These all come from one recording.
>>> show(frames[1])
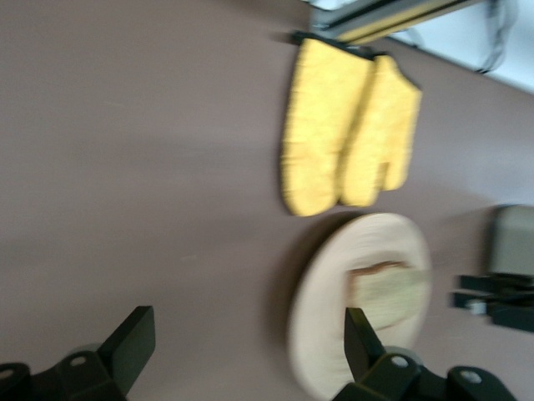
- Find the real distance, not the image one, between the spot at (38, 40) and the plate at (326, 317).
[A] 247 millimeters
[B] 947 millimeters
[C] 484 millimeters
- [C] 484 millimeters
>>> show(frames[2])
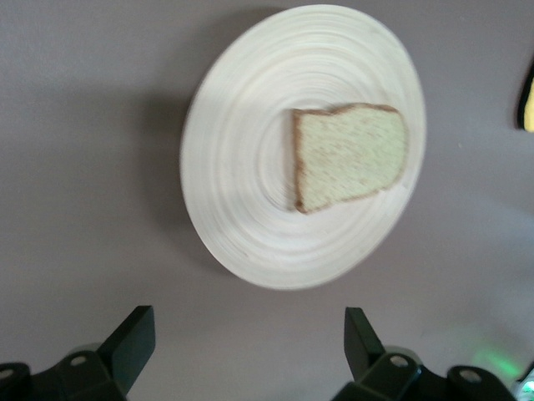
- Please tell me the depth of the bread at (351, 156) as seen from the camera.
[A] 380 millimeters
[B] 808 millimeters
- [A] 380 millimeters
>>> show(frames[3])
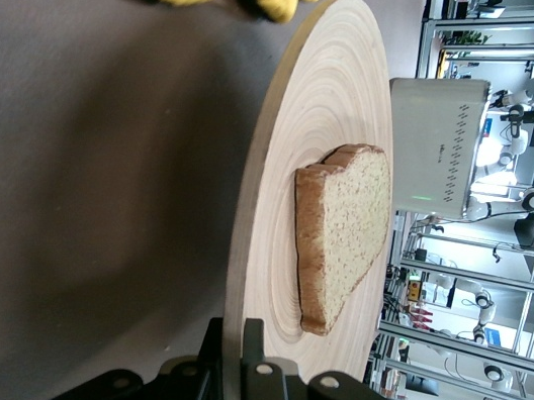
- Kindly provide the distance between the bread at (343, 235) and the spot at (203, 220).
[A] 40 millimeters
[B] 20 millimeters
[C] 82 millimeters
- [C] 82 millimeters
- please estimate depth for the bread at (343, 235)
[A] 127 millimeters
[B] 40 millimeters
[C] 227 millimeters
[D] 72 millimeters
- [C] 227 millimeters
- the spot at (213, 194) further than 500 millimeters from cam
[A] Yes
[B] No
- [B] No
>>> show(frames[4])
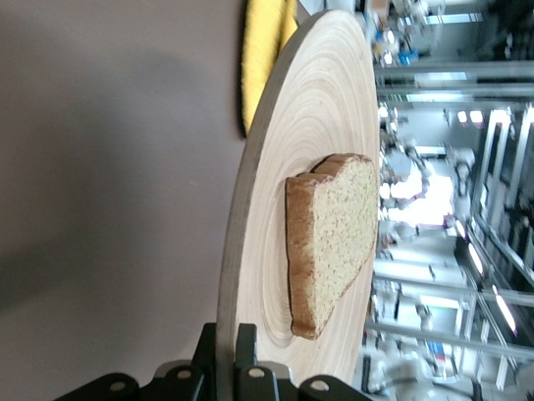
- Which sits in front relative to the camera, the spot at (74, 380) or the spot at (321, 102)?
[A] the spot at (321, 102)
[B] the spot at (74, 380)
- [A] the spot at (321, 102)
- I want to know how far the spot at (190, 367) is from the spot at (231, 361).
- 17 millimeters
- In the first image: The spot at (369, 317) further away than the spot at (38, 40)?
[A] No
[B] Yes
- [B] Yes
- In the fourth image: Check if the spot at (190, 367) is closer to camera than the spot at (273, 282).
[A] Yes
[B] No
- [A] Yes
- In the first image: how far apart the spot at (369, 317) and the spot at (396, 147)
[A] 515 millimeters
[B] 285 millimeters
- [B] 285 millimeters
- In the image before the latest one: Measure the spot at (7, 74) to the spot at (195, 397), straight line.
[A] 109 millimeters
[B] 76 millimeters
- [A] 109 millimeters
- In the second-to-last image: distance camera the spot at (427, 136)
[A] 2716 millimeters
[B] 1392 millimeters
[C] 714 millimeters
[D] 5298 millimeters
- [C] 714 millimeters
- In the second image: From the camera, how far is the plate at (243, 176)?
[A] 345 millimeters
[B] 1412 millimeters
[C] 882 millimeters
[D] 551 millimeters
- [A] 345 millimeters
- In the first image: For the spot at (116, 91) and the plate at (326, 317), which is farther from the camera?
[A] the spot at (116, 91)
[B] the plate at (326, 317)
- [B] the plate at (326, 317)
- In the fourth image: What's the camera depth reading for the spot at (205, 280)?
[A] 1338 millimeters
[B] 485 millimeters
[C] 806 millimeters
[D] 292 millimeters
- [B] 485 millimeters
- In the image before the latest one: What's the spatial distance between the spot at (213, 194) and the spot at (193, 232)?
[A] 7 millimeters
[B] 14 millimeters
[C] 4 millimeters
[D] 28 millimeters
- [D] 28 millimeters
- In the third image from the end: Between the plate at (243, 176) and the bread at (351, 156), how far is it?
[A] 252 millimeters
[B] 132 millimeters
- [B] 132 millimeters
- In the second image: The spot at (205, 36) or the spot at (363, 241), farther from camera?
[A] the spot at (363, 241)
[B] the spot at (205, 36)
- [A] the spot at (363, 241)
